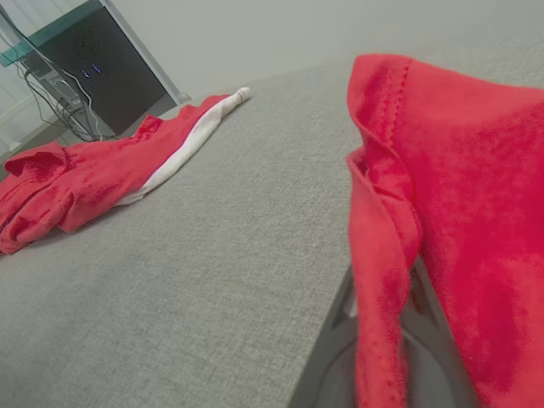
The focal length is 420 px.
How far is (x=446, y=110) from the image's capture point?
0.333 ft

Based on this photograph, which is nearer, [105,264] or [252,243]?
[252,243]

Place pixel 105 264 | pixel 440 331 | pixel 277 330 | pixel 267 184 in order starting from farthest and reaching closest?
1. pixel 105 264
2. pixel 267 184
3. pixel 277 330
4. pixel 440 331

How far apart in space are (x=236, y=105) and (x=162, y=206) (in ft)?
0.465

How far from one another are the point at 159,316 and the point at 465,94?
0.564ft

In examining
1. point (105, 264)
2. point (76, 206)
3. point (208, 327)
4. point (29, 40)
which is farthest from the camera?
point (29, 40)

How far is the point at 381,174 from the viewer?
10.7 centimetres

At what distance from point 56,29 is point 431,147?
1.912 meters

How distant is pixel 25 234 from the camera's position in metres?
0.385

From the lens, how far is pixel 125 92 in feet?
6.375

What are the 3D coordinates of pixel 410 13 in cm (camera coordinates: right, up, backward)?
(21.4, 30.2, -63.7)

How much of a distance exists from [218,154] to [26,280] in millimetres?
169

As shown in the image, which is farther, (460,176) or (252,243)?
(252,243)

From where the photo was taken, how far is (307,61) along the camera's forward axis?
0.832 m

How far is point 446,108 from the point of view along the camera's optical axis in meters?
0.102

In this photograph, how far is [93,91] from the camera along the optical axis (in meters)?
1.844

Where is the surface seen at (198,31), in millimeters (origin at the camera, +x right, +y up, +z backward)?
(-145, 358, -946)

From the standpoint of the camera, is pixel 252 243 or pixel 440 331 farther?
pixel 252 243

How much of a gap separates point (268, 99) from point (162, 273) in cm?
20.6

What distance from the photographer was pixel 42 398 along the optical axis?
226mm

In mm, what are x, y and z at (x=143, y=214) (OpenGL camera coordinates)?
(-85, -8, -318)

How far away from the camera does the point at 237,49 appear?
92.0cm

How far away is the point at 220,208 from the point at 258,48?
698 millimetres
